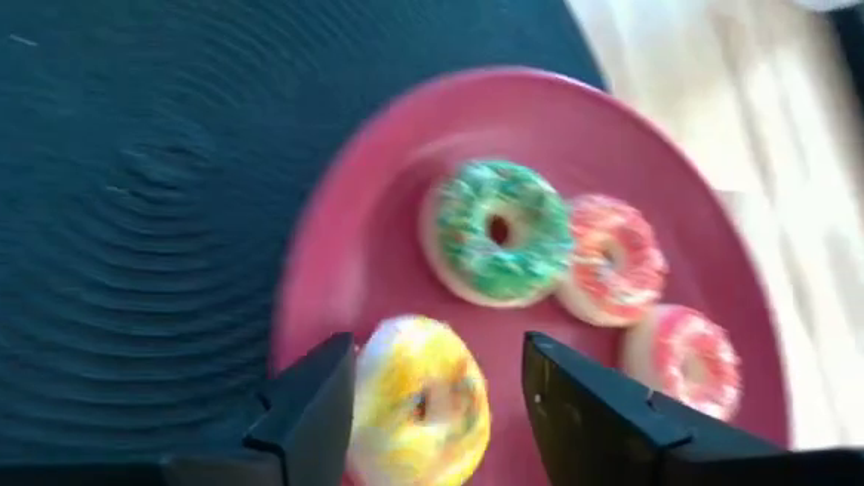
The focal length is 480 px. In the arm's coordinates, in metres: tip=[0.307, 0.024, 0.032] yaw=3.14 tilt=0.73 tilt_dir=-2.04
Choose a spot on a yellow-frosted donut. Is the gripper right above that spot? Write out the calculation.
Yellow-frosted donut: pixel (421, 400)
Spot straight below the gripper: (443, 350)
Offset right in the image ≈ -0.006 m
Offset up in the image ≈ -0.011 m
Image right, in the arm's axes = (cos(yaw), sin(yaw)) = (cos(3.14), sin(3.14)) = (-1.000, 0.002)
Image up, in the arm's axes = (-sin(yaw), cos(yaw)) = (-0.002, -1.000)
Move = offset right · image right + offset up · image up = -0.006 · (-1.000, 0.002) + (-0.011) · (-0.002, -1.000) = (0.006, 0.011) m
Target = tip + move = (0.307, 0.024) + (0.006, 0.011) = (0.313, 0.035) m
Length of the move = √(0.006² + 0.011²) = 0.013 m
Lined up (within 0.02 m)? 0.013 < 0.02, so yes
